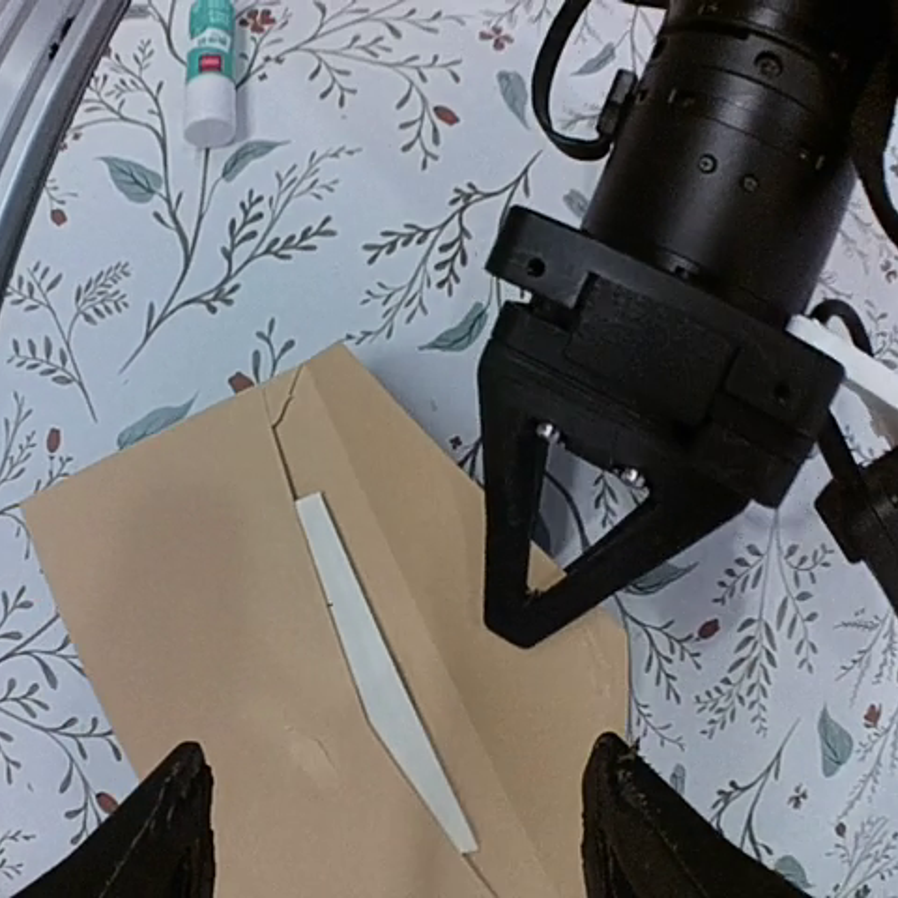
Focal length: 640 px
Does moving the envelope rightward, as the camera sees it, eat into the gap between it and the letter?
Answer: Yes.
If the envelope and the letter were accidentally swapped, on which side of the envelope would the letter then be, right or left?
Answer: Left.
